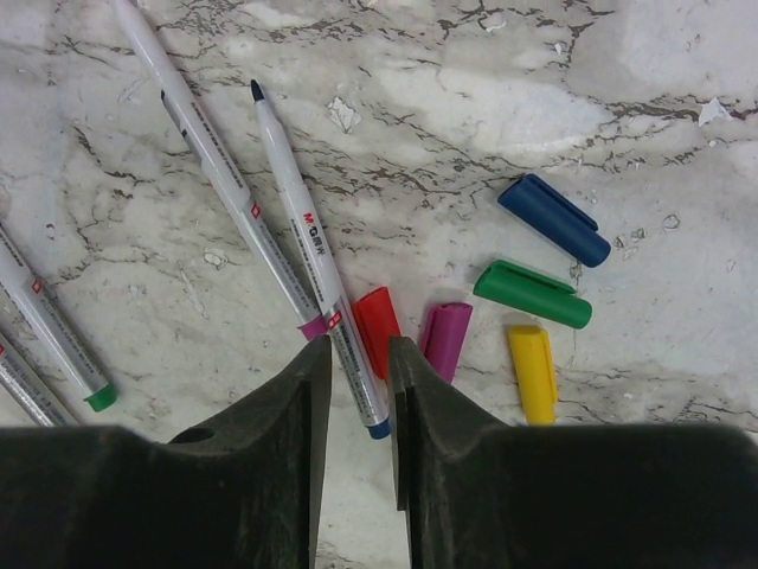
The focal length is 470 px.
Supposing the image were spun a quarter turn four times, would the purple-ended pen located at column 207, row 148 lie to the left or right of the green-ended pen located at column 53, row 326?
Right
If a robot told to pick up whichever of the purple-ended pen located at column 207, row 148 or the green-ended pen located at column 53, row 326 is on the right grabbed the wrong one, which did it grab?
The green-ended pen
